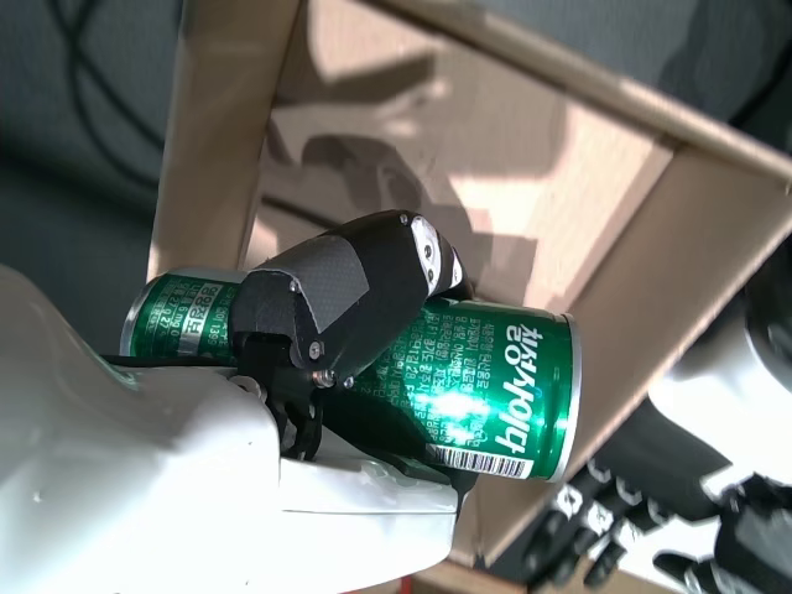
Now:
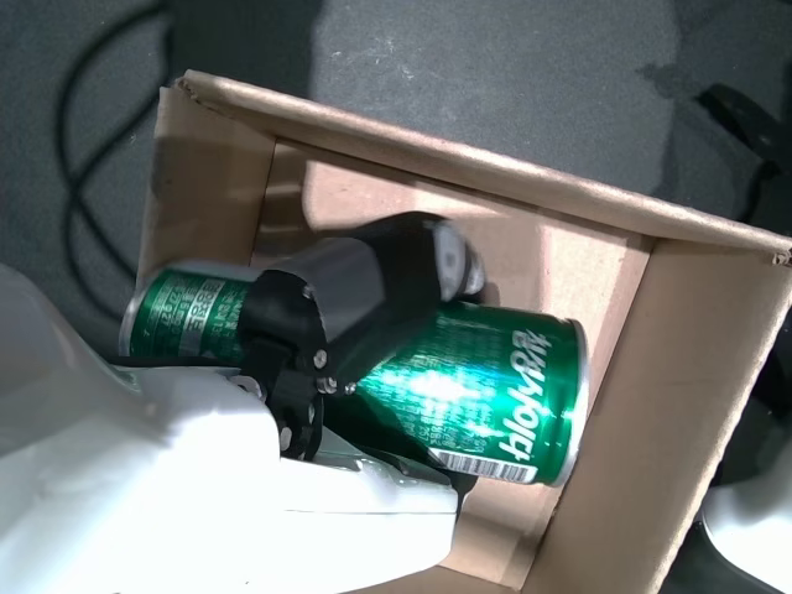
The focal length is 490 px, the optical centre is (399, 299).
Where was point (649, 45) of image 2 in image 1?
out of view
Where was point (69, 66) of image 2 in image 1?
out of view
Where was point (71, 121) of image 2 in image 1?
out of view
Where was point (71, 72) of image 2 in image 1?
out of view
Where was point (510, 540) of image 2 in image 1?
hidden
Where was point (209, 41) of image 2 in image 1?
out of view
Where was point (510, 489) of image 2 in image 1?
hidden
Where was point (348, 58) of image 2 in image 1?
out of view
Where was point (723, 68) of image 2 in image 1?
out of view
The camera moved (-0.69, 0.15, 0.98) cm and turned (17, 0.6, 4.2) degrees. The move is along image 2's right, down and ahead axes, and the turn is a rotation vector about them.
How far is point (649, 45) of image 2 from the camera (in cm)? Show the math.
Match in image 1: out of view, so can't triangulate
Estimated depth ≈ 21.3 cm
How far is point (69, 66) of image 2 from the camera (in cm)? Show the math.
Match in image 1: out of view, so can't triangulate
Estimated depth ≈ 23.0 cm
